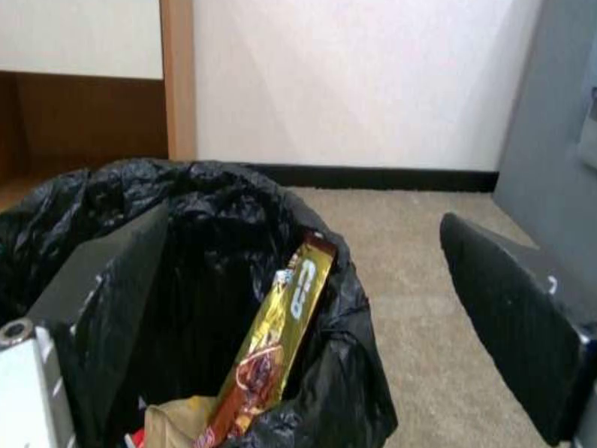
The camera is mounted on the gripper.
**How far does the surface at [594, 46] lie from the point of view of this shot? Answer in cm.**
Around 78.8 centimeters

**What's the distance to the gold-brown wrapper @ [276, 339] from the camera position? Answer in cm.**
Around 27.1 centimeters

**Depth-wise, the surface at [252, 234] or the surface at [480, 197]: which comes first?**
The surface at [252, 234]

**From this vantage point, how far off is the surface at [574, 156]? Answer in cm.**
Around 79.8 centimeters

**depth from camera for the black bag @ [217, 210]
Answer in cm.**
Around 33.1 centimeters

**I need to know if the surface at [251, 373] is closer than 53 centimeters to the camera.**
Yes

